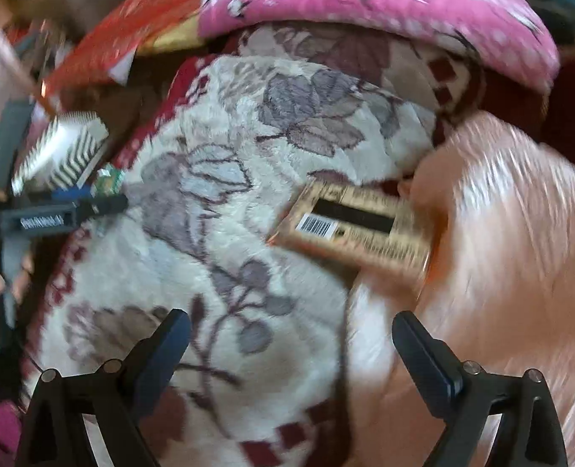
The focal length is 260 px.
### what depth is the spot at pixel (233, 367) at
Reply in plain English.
Around 16.9 cm.

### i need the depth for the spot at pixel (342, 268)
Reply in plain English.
It's 18.8 cm away.

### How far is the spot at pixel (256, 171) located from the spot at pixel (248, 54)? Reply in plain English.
Looks like 24.5 cm.

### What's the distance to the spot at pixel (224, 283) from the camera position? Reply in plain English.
That's 19.4 cm.

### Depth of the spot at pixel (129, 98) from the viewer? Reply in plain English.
The spot at pixel (129, 98) sits about 33.3 cm away.

